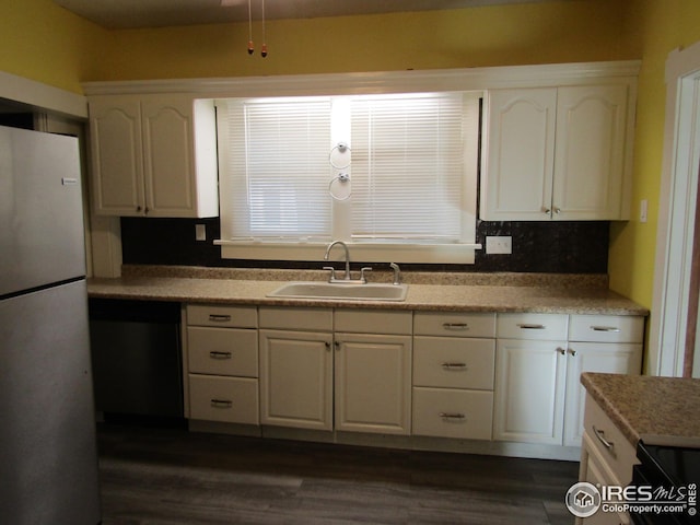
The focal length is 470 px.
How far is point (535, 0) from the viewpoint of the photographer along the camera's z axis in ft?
8.97

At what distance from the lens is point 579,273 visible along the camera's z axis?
9.44ft

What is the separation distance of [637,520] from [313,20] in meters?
2.98

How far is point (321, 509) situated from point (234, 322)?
1.09 meters

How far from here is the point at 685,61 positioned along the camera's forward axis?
2.00 metres

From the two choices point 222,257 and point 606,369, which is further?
point 222,257

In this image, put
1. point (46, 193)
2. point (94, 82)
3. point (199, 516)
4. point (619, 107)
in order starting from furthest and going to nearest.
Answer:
point (94, 82) → point (619, 107) → point (199, 516) → point (46, 193)

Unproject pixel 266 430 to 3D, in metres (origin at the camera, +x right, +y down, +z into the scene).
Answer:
(-0.50, 1.00, 2.78)

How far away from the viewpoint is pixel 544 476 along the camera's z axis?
2404 millimetres

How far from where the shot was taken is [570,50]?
2.77 meters

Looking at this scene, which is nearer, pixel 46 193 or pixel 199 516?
pixel 46 193

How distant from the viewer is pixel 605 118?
253cm

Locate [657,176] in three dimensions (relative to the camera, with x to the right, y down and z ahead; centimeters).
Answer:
(149, -42, 225)

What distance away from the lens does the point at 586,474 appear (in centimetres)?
142

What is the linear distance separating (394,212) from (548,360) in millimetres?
1271

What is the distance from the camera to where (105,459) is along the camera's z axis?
2547 mm

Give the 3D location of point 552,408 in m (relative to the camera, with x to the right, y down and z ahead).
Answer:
(1.07, 0.77, 2.46)

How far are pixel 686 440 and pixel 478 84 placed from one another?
2.09 m

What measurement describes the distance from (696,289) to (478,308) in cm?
97

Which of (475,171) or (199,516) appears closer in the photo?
(199,516)

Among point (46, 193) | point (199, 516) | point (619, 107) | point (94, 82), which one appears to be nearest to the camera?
point (46, 193)

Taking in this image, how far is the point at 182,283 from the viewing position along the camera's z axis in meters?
3.05

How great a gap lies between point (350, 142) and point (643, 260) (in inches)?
70.6
